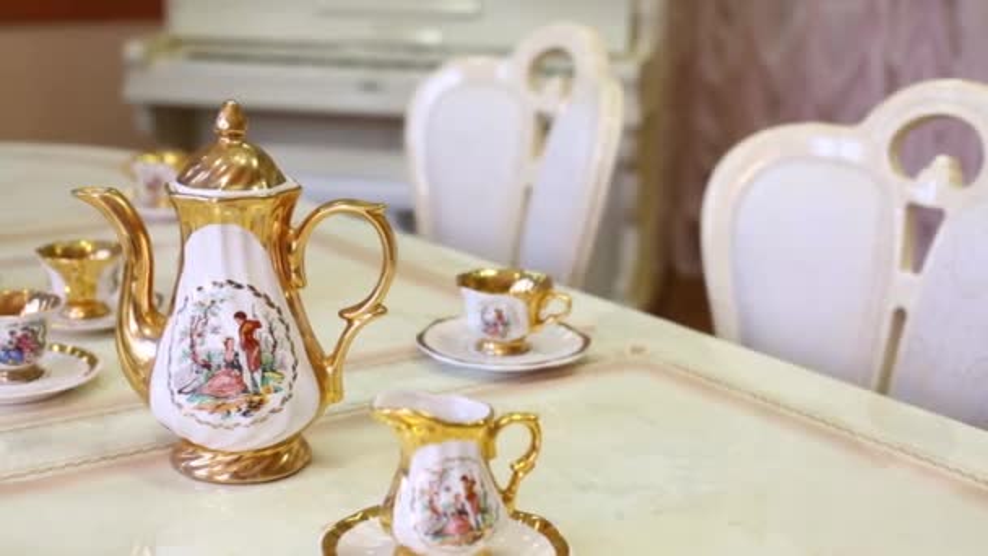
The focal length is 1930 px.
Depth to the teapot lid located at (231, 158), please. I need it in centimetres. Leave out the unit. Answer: 119.6
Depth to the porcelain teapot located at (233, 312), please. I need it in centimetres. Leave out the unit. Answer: 118.4
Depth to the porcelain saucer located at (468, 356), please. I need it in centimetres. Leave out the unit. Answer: 146.2
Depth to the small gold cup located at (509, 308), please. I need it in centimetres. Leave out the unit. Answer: 147.1
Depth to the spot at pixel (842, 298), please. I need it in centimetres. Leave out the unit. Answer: 168.8
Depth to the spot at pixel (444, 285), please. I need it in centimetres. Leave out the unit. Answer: 172.3
